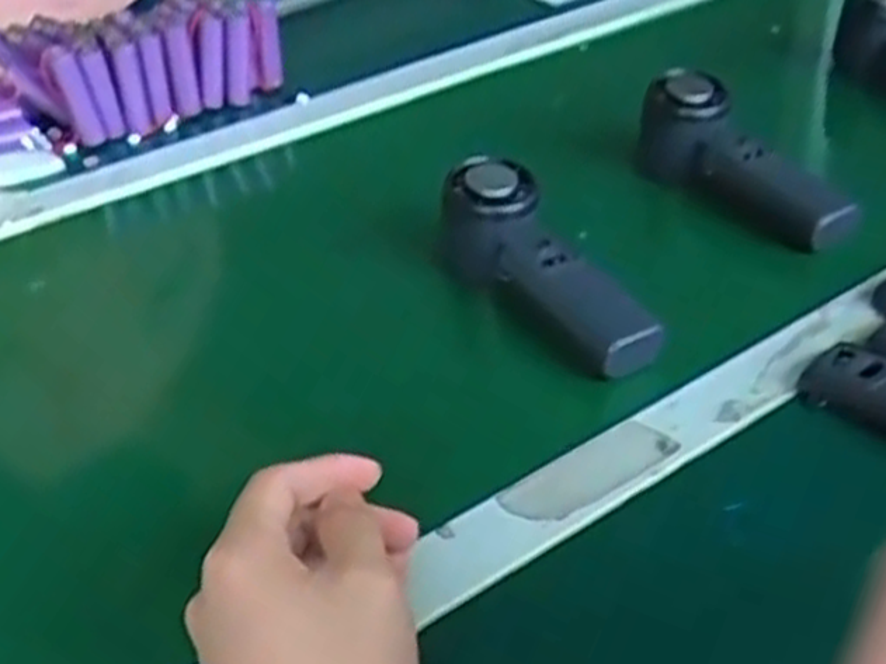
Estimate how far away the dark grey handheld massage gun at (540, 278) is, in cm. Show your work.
Edges: (449, 172), (624, 377)
Actual size ≈ 14.8 cm
Apparent size = √((624 - 449)² + (377 - 172)²) = 270 px
Focal length ≈ 1100 px
Distance = focal length × actual size / apparent size = 1100 × 14.8 / 270 = 60.3 cm
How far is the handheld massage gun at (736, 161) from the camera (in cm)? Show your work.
Edges: (652, 80), (836, 245)
Actual size ≈ 15.9 cm
Apparent size = √((836 - 652)² + (245 - 80)²) = 247 px
Distance = focal length × actual size / apparent size = 1100 × 15.9 / 247 = 70.8 cm
